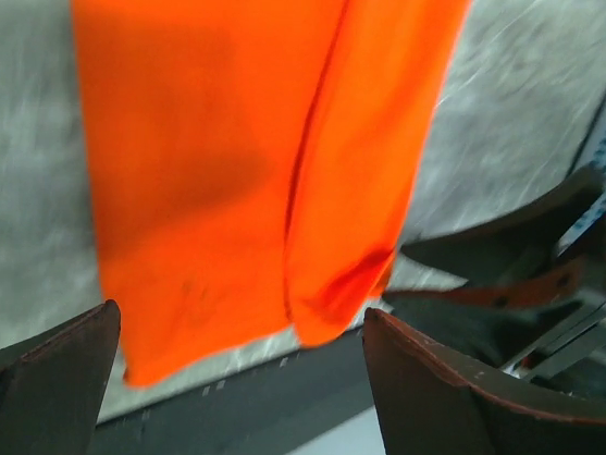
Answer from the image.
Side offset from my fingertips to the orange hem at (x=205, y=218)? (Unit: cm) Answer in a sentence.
Compared with the fingertips, the orange hem at (x=205, y=218) sits off to the side by 1.9 centimeters left.
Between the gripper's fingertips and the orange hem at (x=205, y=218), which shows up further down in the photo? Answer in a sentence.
The gripper's fingertips are further down in the photo.
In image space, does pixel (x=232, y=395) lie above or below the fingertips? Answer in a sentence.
In the frame, pixel (x=232, y=395) is below the fingertips.
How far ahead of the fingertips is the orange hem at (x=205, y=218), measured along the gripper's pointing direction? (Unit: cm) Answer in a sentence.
Ignoring sideways offset, the orange hem at (x=205, y=218) is ahead of the fingertips along the gripper's pointing direction by 6.5 centimeters.
